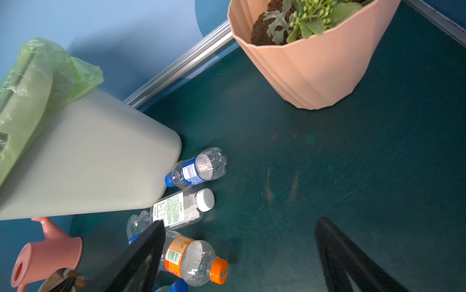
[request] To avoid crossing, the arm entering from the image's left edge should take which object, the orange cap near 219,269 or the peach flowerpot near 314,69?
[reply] the orange cap
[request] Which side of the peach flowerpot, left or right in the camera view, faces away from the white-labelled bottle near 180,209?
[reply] right
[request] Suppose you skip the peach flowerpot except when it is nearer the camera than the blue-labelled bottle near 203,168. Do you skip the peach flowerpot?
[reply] no
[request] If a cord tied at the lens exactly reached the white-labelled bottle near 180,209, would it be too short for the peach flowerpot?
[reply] no
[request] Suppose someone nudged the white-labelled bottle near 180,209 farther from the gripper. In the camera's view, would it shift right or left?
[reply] left
